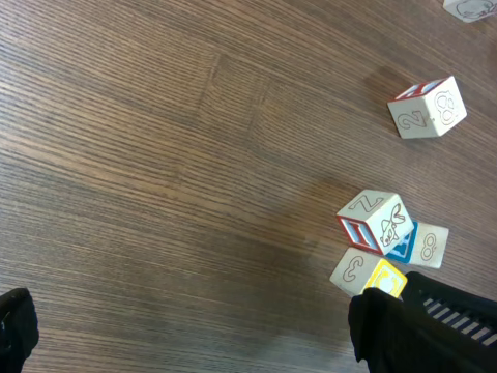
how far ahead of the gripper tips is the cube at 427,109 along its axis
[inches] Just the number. 5.8
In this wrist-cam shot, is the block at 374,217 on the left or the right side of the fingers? right
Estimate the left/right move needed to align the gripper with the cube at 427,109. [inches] right 5.9
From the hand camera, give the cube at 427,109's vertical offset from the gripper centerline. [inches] up 0.9
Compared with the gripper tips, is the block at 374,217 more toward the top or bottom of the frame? top
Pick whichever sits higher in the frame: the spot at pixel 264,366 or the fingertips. the fingertips
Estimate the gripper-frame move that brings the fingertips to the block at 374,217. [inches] right 4.4 / down 1.5 / forward 4.4
